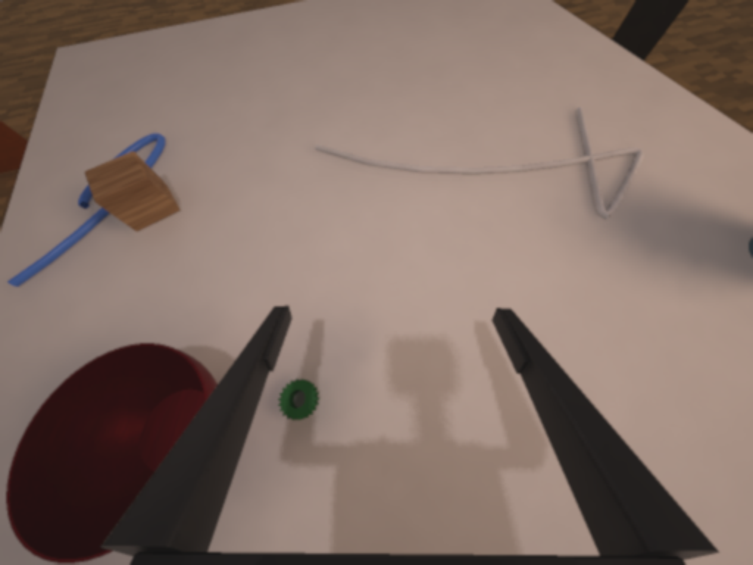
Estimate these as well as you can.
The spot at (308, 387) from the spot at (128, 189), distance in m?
~0.203 m
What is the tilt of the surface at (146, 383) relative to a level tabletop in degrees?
~57 degrees
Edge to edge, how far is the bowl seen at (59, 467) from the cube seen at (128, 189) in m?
~0.129 m
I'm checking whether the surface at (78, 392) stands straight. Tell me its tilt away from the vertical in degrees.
~10 degrees
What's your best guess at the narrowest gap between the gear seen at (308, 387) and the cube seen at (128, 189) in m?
~0.189 m
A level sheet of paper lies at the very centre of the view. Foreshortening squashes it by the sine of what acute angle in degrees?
~65 degrees
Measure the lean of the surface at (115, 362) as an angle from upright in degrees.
~9 degrees
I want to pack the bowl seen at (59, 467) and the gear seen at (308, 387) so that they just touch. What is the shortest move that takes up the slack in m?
~0.028 m
